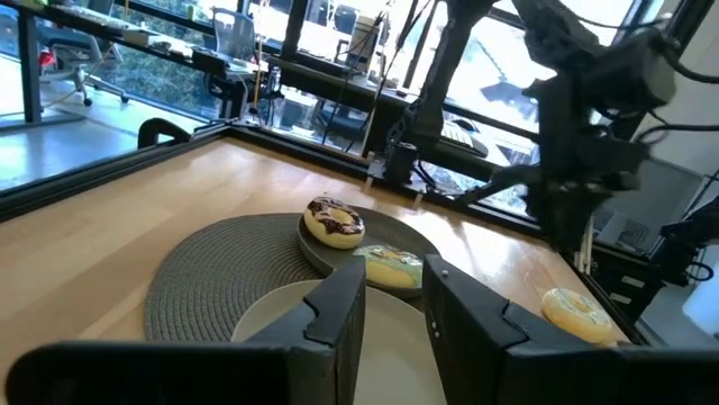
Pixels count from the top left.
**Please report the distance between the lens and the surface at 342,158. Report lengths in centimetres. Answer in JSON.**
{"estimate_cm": 84.1}

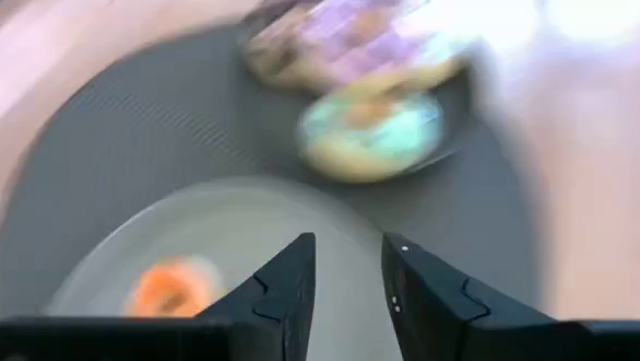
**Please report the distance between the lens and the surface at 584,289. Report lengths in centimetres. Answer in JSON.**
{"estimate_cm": 22.5}

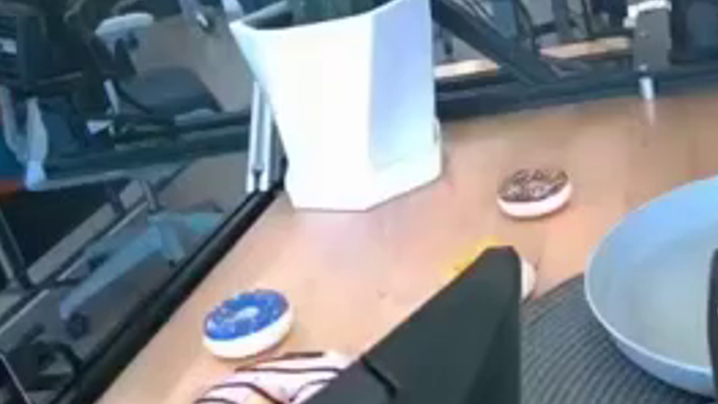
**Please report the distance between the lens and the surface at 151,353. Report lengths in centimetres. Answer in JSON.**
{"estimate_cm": 53.7}

